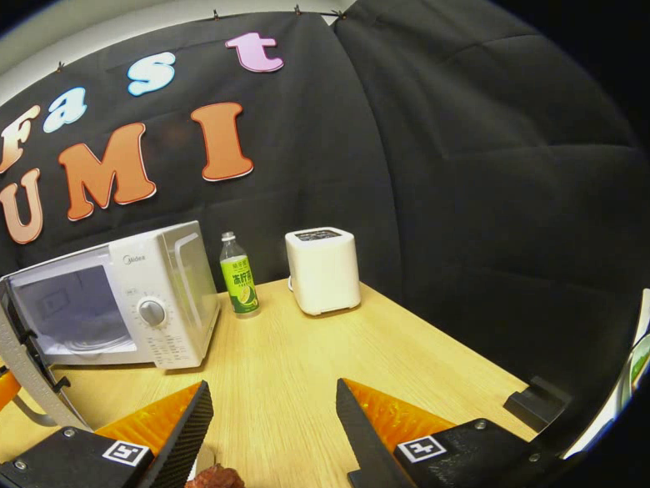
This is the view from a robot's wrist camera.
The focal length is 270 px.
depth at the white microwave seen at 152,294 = 29.2 cm.
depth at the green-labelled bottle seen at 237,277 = 52.2 cm.
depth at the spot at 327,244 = 45.9 cm.
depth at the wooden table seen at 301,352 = 36.9 cm.
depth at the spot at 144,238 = 28.1 cm.
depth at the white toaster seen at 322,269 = 46.5 cm.
